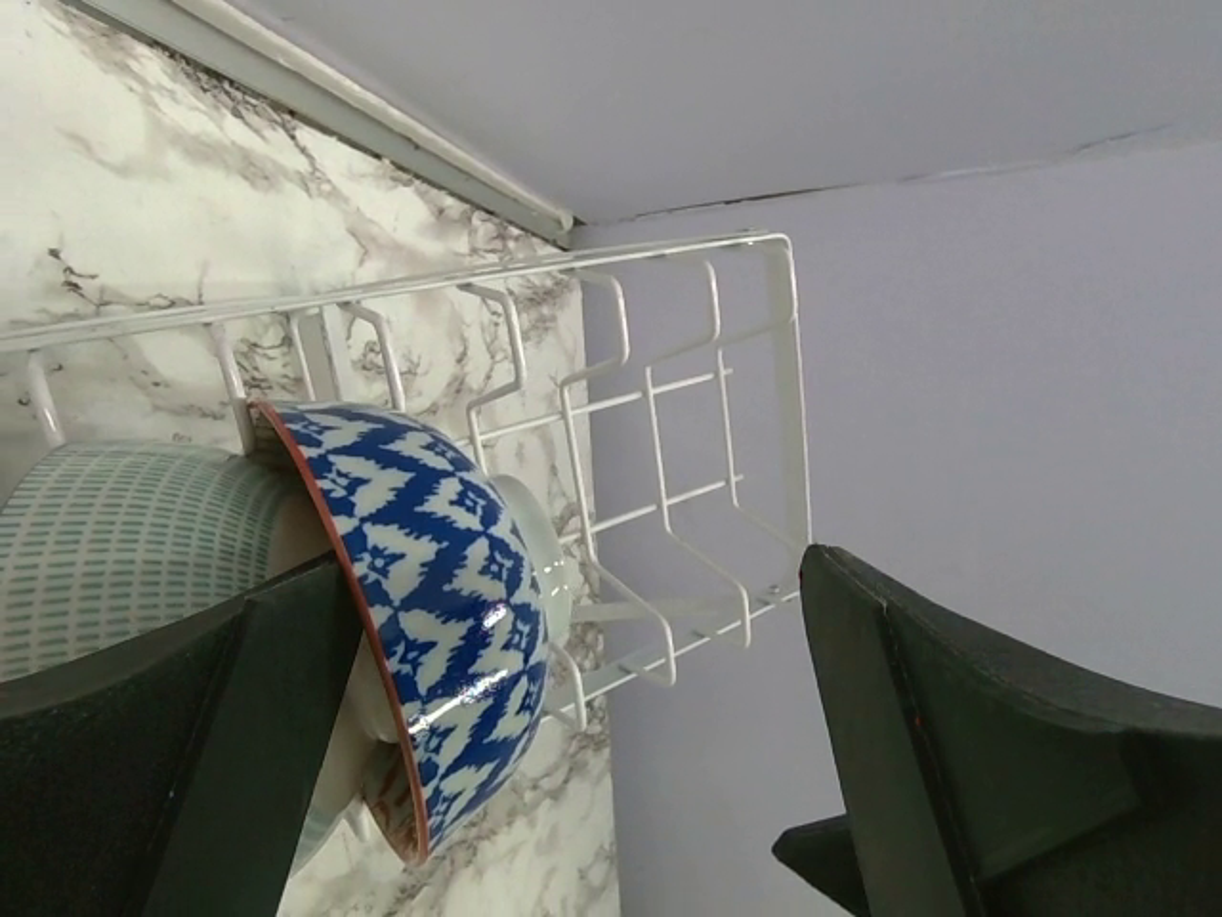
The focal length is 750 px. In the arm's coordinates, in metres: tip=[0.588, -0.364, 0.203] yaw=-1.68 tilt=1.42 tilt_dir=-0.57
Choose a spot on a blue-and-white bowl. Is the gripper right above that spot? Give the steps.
Blue-and-white bowl: pixel (426, 539)
Going straight down, the gripper lands at: (487, 564)
Error right in the image ≈ -0.011 m
Error up in the image ≈ 0.005 m
Image right, in the arm's axes = (cos(yaw), sin(yaw)) = (cos(-1.68), sin(-1.68)) = (-0.109, -0.994)
Image up, in the arm's axes = (-sin(yaw), cos(yaw)) = (0.994, -0.109)
Move = error right · image right + error up · image up = -0.011 · (-0.109, -0.994) + 0.005 · (0.994, -0.109) = (0.006, 0.010) m
Target = tip + move = (0.588, -0.364) + (0.006, 0.010) = (0.594, -0.354) m
Length of the move = √(0.006² + 0.010²) = 0.012 m
Lined up (within 0.02 m)? 0.012 < 0.02, so yes
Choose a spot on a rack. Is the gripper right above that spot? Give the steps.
Rack: pixel (325, 352)
Going straight down, the gripper lands at: (487, 564)
Error right in the image ≈ 0.123 m, ignoring height (the point only appears left of the landing spot because of the viewpoint)
Error up in the image ≈ 0.111 m
Image right, in the arm's axes = (cos(yaw), sin(yaw)) = (cos(-1.68), sin(-1.68)) = (-0.109, -0.994)
Image up, in the arm's axes = (-sin(yaw), cos(yaw)) = (0.994, -0.109)
Move = error right · image right + error up · image up = 0.123 · (-0.109, -0.994) + 0.111 · (0.994, -0.109) = (0.097, -0.134) m
Target = tip + move = (0.588, -0.364) + (0.097, -0.134) = (0.685, -0.498) m
Length of the move = √(0.097² + (-0.134)²) = 0.165 m
Lined up (within 0.02 m)? 0.165 ≥ 0.02, so no
